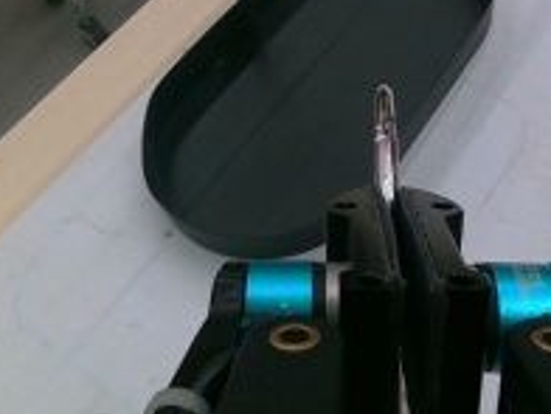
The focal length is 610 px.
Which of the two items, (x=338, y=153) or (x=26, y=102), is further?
(x=26, y=102)

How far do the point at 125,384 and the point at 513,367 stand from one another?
298 mm

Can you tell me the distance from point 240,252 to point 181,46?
0.676 ft

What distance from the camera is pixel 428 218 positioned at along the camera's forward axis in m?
0.10

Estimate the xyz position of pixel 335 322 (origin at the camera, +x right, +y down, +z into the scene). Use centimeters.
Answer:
(0.8, 1.6, 8.3)

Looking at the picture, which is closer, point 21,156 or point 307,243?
point 307,243

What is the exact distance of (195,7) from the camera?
503 millimetres

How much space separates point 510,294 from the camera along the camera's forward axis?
8.1cm

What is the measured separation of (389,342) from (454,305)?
0.034ft

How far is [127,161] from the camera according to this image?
1.351ft

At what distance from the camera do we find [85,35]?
55.65 inches

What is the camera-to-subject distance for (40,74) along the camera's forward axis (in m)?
1.42

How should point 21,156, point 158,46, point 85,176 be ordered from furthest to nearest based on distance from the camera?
point 158,46, point 21,156, point 85,176

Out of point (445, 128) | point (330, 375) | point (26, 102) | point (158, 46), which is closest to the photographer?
point (330, 375)

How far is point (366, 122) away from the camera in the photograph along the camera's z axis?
1.288 ft

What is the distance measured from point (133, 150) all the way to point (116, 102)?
6.5 cm

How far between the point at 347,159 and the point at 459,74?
0.10 m

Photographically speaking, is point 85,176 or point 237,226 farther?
point 85,176

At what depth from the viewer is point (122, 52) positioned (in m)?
0.49

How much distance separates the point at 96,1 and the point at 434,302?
1.57m

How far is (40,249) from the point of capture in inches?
15.36

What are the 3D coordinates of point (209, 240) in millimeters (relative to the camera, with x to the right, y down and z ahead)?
(-36, 19, 348)

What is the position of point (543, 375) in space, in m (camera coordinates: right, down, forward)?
(0.029, 0.018, 0.064)
